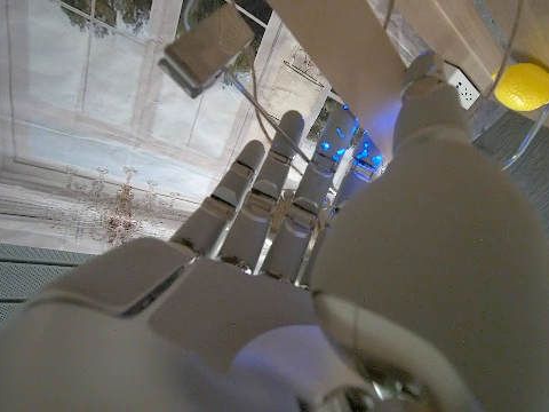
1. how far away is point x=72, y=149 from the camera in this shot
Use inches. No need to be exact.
About 23 in.
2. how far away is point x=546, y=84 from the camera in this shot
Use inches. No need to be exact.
About 14 in.
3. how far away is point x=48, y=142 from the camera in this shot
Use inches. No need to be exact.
About 22 in.
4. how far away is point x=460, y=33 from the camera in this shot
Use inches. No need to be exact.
About 18 in.
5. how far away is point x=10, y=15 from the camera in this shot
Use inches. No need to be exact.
About 17 in.
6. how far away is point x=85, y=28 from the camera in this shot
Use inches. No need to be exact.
About 18 in.
